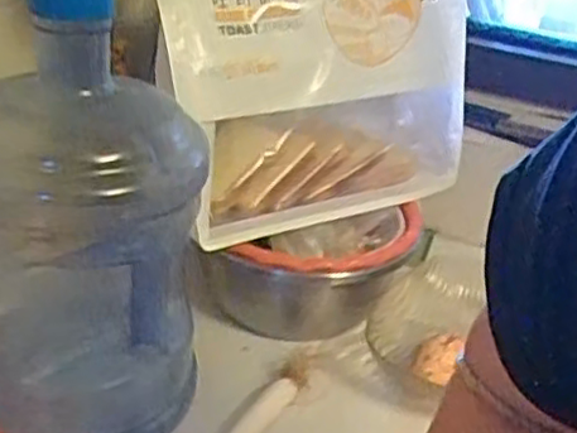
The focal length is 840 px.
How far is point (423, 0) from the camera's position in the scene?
2.782 feet

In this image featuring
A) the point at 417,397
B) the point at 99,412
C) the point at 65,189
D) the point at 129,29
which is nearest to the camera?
the point at 65,189

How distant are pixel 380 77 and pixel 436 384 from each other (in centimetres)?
31.6

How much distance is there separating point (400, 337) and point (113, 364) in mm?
314

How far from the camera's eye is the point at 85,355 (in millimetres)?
678

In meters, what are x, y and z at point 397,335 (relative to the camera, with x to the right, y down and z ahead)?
(0.112, 0.122, 0.859)

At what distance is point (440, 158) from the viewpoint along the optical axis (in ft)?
2.98

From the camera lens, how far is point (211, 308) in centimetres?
82.1

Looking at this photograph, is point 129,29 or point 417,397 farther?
point 129,29

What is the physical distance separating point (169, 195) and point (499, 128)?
1.971 feet

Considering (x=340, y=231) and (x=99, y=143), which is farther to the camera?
(x=340, y=231)

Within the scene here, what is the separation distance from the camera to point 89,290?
0.64 metres

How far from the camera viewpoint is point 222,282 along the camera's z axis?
2.620 feet

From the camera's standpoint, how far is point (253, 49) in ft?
2.63

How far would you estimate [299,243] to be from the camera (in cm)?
84.2

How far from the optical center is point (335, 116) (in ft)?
2.81

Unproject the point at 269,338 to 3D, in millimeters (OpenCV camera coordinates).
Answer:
(-19, 124, 851)

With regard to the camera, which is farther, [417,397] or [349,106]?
[349,106]

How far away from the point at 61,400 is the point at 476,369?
0.39 m

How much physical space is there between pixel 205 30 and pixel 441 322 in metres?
0.39

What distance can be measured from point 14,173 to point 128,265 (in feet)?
0.36

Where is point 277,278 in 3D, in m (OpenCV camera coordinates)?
(-0.011, 0.060, 0.816)

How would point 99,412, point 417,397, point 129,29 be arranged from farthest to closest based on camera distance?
point 129,29, point 417,397, point 99,412
